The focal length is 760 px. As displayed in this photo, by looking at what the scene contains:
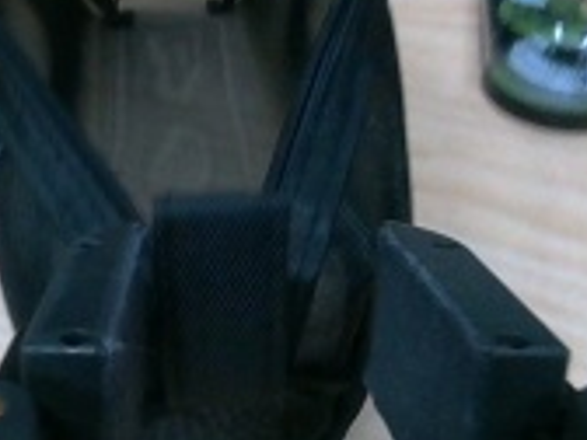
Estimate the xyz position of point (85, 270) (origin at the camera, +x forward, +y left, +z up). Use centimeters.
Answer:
(8.4, 2.4, -0.6)

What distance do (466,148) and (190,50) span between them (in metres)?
0.10

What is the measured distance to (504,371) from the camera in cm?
7.6

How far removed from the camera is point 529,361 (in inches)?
2.99

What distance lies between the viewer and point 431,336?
0.283ft

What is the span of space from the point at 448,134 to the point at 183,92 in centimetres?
8.8

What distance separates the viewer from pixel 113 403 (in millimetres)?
70

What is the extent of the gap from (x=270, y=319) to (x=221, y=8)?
0.22m

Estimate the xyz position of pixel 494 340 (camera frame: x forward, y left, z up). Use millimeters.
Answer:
(77, -19, -12)

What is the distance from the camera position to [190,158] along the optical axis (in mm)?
236

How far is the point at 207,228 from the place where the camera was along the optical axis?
95mm

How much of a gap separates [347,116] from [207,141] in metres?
0.10

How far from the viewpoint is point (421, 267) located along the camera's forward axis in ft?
0.30

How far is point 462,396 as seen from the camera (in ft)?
0.26

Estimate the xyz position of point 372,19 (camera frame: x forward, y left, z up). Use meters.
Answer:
(0.161, -0.015, 0.041)

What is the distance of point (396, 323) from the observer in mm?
97

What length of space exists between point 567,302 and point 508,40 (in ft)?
0.34
